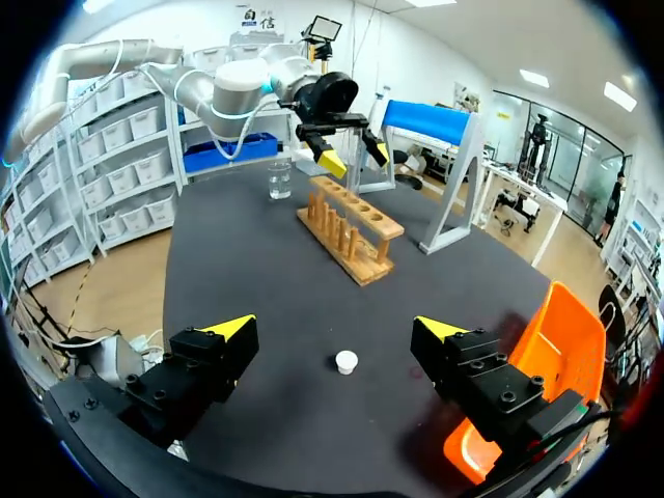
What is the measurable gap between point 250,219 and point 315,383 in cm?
37.9

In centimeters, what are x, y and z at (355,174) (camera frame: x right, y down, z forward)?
(3.0, -10.5, 33.1)

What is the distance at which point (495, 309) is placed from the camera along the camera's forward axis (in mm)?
276

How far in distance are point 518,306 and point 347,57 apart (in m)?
2.941

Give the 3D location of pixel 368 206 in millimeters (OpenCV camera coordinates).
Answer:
(52, -56, 348)

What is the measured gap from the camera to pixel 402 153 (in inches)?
76.87

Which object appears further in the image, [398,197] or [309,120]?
[398,197]

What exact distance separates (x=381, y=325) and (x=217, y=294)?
243 millimetres

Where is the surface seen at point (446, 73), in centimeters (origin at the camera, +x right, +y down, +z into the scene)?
(200.7, -307.2, 271.3)

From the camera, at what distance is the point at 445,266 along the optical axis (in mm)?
364

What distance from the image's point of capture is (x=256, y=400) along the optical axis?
177mm

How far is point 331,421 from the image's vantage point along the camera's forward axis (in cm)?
16.5

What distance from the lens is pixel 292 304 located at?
0.956 feet

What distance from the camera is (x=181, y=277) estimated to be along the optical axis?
309 mm

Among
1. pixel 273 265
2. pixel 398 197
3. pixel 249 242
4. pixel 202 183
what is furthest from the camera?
pixel 202 183

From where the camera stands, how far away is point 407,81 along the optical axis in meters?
2.544

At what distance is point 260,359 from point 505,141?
6.227m

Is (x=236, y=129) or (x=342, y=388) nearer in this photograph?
(x=342, y=388)

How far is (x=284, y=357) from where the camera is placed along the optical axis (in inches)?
8.88

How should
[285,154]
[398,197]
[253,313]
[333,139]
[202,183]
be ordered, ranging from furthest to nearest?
[333,139] > [285,154] > [202,183] > [398,197] > [253,313]

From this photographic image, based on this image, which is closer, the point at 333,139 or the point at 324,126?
the point at 324,126

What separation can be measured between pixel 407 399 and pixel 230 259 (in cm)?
34.5

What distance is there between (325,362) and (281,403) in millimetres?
70
